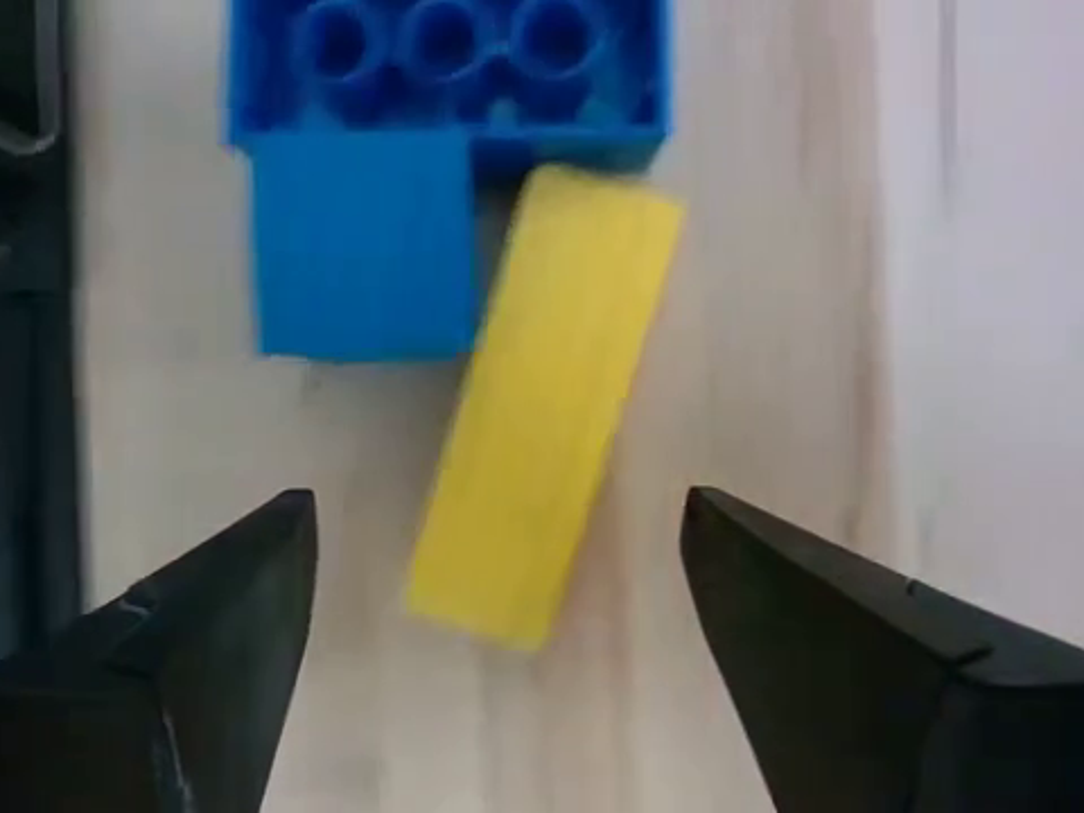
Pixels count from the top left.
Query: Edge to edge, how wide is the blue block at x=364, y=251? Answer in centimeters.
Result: 2.9 cm.
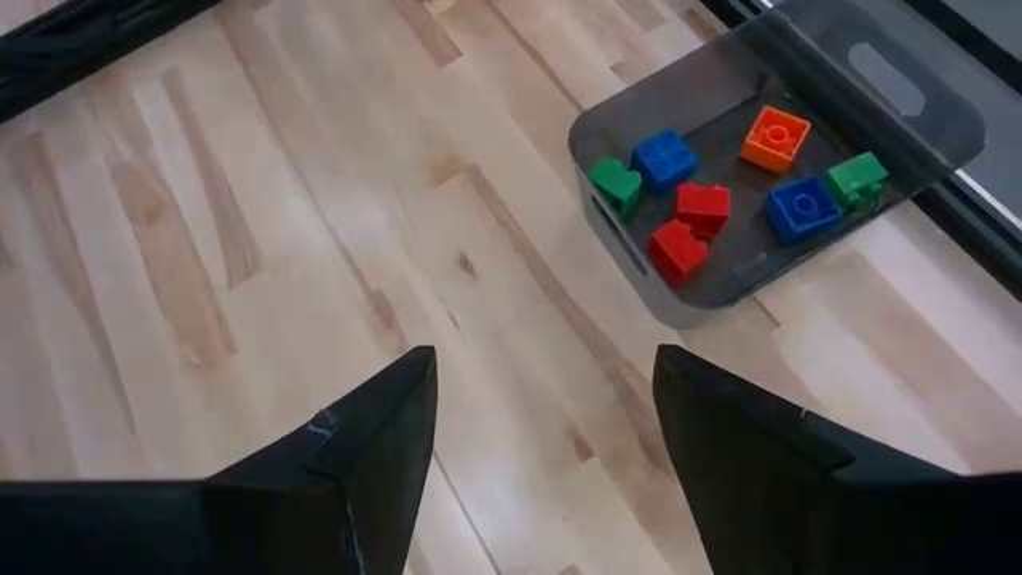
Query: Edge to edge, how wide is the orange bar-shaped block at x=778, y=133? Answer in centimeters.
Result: 3.2 cm.
